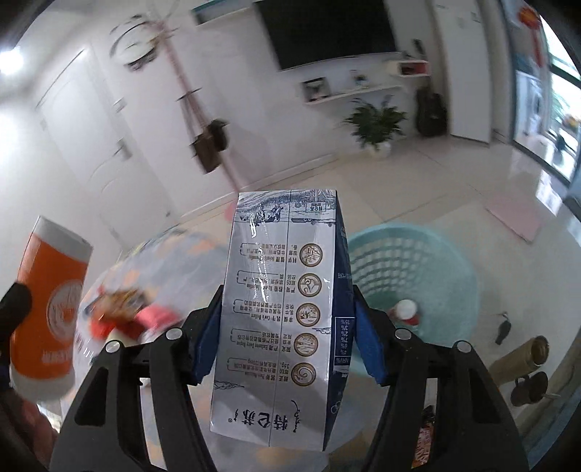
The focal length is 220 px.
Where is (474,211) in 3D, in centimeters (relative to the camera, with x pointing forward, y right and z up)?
(60.8, 67.0, 8.9)

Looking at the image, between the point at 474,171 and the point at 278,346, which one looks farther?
the point at 474,171

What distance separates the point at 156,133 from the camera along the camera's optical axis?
1400mm

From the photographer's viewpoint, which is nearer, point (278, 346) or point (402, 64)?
point (278, 346)

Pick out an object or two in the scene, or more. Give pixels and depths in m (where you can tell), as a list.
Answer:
- pink mat (516,214)
- round glass table (91,341)
- brass-coloured flask (523,356)
- teal plastic basket (447,254): 0.310 m

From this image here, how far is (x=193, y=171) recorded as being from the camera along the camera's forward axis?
169.5 centimetres

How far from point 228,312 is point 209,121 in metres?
1.527

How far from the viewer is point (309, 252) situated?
0.342ft

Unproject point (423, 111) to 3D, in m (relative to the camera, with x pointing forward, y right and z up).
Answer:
(1.593, 1.254, 1.169)

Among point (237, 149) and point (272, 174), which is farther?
point (272, 174)

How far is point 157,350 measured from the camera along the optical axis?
61mm

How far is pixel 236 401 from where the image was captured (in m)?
0.079

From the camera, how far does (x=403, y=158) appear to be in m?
1.623

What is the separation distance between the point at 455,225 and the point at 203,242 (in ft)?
2.457

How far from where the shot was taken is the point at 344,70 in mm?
1382

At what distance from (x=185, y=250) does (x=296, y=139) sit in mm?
1582

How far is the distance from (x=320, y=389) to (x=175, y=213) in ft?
7.102

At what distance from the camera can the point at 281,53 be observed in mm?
1183
